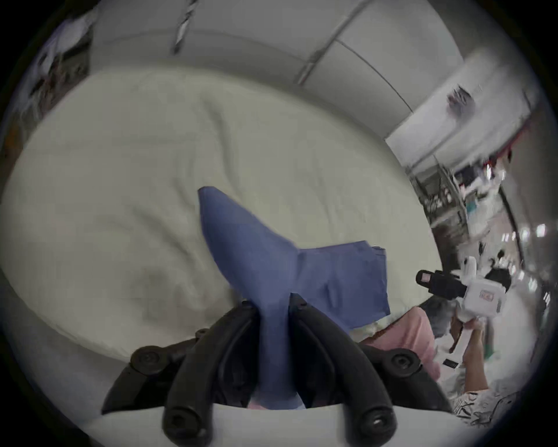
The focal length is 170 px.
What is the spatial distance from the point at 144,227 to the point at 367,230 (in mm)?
481

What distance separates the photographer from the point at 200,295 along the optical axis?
0.193 metres

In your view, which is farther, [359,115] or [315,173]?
[359,115]

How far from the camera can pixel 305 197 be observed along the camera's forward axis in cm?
34.4

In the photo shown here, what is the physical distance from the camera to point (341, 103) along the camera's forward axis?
1157mm

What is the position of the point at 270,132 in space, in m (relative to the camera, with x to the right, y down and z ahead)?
(-0.024, -0.241, 0.390)

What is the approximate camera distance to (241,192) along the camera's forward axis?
0.282 m

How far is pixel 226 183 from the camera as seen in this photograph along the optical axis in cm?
27.6

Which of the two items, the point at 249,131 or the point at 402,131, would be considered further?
the point at 402,131

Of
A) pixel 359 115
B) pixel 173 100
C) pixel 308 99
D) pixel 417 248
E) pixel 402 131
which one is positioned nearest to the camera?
pixel 173 100

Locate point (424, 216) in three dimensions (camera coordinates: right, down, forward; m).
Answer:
(0.888, -0.045, 0.755)

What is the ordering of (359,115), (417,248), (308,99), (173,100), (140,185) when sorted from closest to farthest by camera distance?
1. (140,185)
2. (173,100)
3. (417,248)
4. (308,99)
5. (359,115)

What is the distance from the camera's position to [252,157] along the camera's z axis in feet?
1.072

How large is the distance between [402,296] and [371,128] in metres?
1.748

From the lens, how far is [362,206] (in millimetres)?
433

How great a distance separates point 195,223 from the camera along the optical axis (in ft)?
0.744

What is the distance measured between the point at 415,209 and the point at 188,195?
100.7 cm

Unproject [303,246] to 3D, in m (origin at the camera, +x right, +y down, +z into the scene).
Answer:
(0.043, 0.040, 0.292)

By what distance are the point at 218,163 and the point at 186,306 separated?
0.247 metres

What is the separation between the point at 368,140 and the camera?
2.638 ft

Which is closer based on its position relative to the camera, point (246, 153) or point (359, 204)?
point (246, 153)

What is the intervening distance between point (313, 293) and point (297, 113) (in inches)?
22.85

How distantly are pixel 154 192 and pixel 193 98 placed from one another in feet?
1.065
